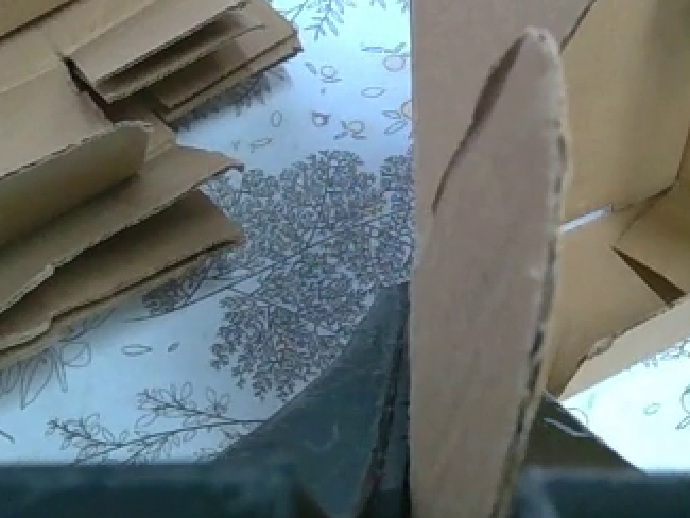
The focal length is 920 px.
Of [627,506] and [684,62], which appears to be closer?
[627,506]

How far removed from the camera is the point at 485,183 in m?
0.070

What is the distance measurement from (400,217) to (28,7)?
14.5cm

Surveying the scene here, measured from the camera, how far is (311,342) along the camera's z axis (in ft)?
0.984

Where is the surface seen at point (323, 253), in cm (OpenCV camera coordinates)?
(-0.6, -0.2, 31.5)

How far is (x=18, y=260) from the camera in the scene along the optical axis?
0.856ft

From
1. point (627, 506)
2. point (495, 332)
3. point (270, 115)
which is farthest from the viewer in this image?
point (270, 115)

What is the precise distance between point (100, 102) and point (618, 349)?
7.38 inches

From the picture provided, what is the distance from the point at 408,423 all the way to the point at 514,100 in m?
0.034

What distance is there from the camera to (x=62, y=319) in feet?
0.872

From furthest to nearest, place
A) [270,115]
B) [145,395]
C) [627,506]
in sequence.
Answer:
[270,115]
[145,395]
[627,506]

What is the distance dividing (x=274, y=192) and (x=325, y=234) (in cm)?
2.5

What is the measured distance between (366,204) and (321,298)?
0.040 metres

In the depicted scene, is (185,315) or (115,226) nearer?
(115,226)

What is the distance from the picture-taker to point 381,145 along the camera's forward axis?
0.337m

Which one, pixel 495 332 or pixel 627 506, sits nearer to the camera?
pixel 627 506

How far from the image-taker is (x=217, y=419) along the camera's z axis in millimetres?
287

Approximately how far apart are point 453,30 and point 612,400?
0.709ft

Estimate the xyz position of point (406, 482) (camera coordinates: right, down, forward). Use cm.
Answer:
(0.5, 1.8, 7.6)

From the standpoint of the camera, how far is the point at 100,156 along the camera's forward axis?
244 millimetres

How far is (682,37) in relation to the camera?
253 mm

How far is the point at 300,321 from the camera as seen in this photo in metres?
0.303

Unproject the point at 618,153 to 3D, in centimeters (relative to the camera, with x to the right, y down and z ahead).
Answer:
(9.0, -3.4, 29.0)
